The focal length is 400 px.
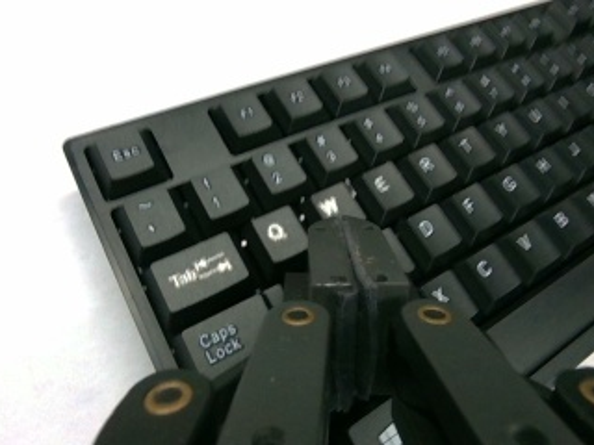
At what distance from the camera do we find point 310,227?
0.110 meters

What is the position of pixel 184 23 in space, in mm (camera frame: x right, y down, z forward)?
(-48, -86, 173)

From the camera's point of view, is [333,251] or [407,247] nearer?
[333,251]

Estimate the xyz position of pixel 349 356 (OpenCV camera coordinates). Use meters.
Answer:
(0.010, 0.026, 0.078)

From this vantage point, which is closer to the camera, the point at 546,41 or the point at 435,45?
the point at 435,45

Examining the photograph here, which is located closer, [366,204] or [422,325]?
[422,325]

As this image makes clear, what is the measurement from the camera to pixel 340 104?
0.136 metres

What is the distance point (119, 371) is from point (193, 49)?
0.414 feet

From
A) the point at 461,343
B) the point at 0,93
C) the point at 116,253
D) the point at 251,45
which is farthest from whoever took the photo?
the point at 251,45

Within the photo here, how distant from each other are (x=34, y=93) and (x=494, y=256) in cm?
16.6

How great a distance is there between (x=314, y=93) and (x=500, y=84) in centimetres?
7.6

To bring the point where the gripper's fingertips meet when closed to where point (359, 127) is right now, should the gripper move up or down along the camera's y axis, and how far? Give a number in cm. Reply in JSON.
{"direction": "up", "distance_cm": 3.9}

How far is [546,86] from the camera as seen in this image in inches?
6.43

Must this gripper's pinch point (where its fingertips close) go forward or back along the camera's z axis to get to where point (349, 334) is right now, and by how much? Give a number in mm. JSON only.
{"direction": "back", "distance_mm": 36}

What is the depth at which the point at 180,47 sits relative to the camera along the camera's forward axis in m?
0.167

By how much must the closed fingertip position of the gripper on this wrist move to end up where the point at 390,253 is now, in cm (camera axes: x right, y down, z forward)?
(0.7, -0.1, -2.9)

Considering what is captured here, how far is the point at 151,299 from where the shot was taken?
0.342ft

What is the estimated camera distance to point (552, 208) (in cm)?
13.3

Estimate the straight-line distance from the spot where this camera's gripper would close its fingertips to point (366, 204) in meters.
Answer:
0.020

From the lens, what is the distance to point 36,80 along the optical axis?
14.8cm

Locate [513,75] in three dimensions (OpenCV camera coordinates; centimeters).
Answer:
(8.7, -5.9, 15.8)

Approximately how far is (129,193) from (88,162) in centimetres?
1.6

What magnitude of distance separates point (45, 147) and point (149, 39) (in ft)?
0.205

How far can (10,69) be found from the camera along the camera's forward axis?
148 mm

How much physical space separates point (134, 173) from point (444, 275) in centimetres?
9.2

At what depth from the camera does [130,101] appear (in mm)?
150

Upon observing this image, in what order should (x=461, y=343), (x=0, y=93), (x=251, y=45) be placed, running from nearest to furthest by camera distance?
1. (x=461, y=343)
2. (x=0, y=93)
3. (x=251, y=45)
